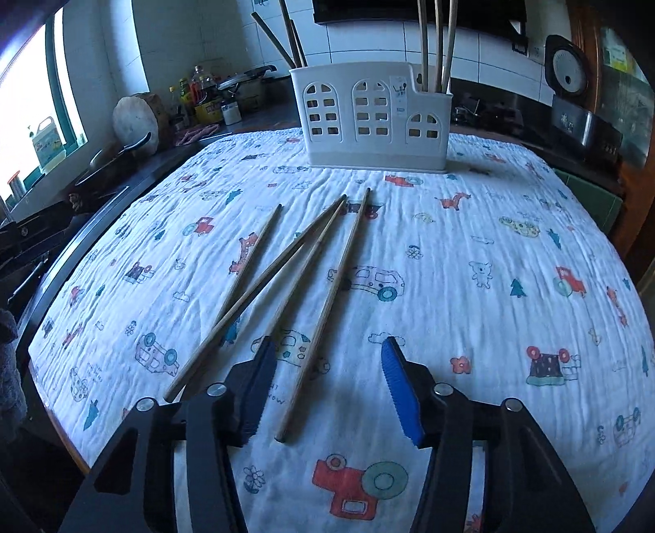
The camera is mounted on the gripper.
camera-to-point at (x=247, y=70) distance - 87.8 centimetres
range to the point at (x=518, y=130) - 55.9 centimetres
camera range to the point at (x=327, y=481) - 9.4 centimetres
